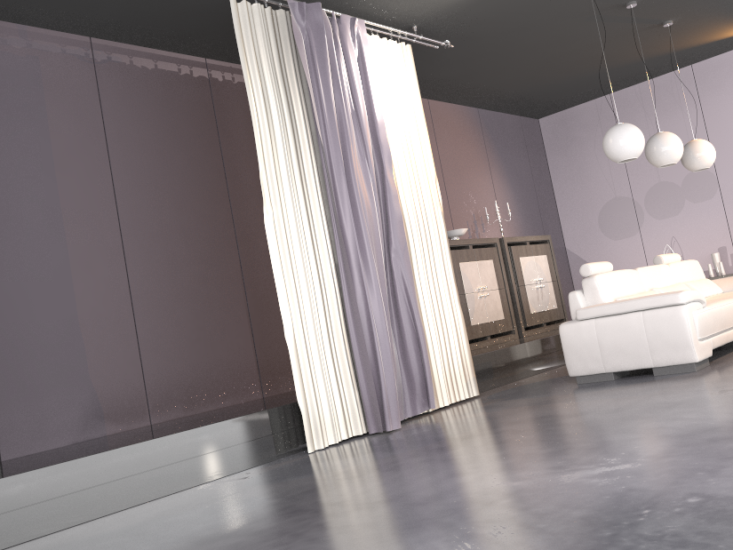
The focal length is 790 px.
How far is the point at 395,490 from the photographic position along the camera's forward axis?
3152 millimetres

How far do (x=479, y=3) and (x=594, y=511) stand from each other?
4.74 m

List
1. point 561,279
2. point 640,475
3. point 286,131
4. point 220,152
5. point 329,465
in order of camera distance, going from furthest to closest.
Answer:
point 561,279
point 220,152
point 286,131
point 329,465
point 640,475

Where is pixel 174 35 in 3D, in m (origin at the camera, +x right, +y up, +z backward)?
(-1.39, 1.73, -5.65)

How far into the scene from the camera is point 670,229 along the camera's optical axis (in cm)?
935

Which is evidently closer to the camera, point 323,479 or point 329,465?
point 323,479

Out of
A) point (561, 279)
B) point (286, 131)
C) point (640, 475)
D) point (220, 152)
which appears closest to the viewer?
point (640, 475)

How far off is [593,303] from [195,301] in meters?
2.91

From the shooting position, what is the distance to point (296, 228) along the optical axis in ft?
16.2

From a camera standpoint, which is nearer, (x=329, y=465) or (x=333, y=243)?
(x=329, y=465)

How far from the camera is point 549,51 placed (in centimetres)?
761

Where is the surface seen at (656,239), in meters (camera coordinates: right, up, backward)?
(3.48, 0.43, -9.47)

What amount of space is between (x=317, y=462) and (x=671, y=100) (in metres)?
6.99

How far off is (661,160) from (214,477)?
446 centimetres

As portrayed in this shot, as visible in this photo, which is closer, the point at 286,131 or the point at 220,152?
the point at 286,131

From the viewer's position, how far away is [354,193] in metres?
5.16

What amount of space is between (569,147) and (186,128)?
5.79 metres

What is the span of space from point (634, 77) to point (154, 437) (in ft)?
24.0

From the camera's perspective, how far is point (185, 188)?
5.80 m

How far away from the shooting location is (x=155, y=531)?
321 centimetres

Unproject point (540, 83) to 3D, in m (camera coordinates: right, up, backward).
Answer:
(1.93, 2.12, -8.70)

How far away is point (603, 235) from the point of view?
9885 mm

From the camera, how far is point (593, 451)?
3.18m
